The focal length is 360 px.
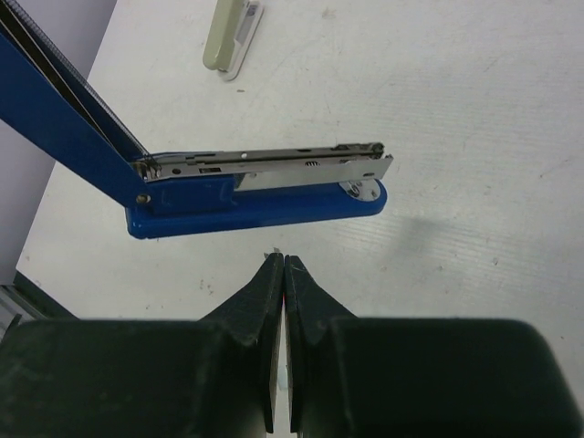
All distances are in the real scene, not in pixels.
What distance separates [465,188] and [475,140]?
0.04m

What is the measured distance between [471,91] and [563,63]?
6.1 cm

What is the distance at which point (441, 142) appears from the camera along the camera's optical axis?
11.47 inches

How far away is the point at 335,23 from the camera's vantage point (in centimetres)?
38.0

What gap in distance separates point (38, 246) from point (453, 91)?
65.1cm

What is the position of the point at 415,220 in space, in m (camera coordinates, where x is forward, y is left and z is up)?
(0.288, -0.101, -0.002)

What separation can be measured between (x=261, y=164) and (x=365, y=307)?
17.1cm

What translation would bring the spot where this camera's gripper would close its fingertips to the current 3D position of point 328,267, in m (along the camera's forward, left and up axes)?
(0.168, -0.036, -0.025)

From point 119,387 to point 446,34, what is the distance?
1.195 feet

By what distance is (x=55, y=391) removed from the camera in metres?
0.03

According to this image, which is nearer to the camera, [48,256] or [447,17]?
[447,17]

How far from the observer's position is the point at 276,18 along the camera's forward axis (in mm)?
428

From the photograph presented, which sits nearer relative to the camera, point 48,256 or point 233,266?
point 233,266

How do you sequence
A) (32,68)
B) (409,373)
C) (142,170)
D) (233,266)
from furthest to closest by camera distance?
(233,266) → (142,170) → (32,68) → (409,373)

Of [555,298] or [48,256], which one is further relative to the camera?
[48,256]

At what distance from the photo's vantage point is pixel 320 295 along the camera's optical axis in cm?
9.8

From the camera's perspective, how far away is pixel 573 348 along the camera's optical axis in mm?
219

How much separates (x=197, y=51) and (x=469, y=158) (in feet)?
1.28

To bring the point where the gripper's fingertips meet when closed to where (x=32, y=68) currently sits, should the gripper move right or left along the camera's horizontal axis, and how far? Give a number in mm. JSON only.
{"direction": "left", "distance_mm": 74}

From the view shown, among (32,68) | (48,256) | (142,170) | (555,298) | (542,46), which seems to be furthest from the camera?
(48,256)

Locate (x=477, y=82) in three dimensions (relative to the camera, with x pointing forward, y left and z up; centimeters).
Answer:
(28.8, -15.2, 10.9)

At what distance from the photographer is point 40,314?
0.55 m

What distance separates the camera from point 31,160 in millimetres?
661

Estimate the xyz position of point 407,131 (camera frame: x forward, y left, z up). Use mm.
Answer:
(309, -101, 74)

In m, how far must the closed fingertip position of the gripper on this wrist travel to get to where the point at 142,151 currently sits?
0.08

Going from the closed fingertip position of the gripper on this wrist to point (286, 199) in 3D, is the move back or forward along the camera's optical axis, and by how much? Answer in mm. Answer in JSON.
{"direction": "forward", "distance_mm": 46}

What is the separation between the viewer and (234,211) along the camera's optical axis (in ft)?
0.59
